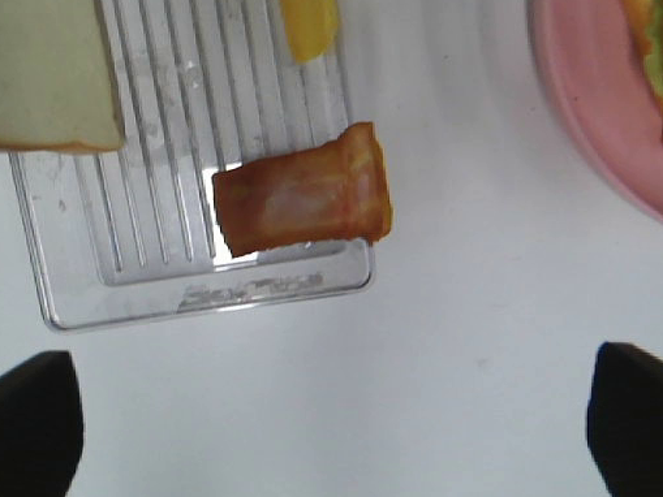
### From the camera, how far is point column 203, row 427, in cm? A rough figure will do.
Approximately 32 cm

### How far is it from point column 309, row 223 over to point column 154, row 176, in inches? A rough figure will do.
Approximately 3 in

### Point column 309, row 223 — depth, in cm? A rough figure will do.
Approximately 30 cm

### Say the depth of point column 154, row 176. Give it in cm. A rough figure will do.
Approximately 30 cm

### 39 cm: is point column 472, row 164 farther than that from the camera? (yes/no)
No

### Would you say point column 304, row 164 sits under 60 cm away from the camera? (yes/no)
Yes

